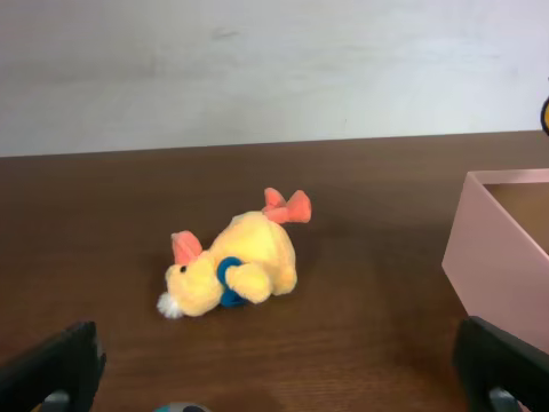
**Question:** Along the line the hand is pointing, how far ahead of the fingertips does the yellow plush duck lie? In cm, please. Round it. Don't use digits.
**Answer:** Seventeen centimetres

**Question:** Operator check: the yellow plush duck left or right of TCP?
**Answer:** Left

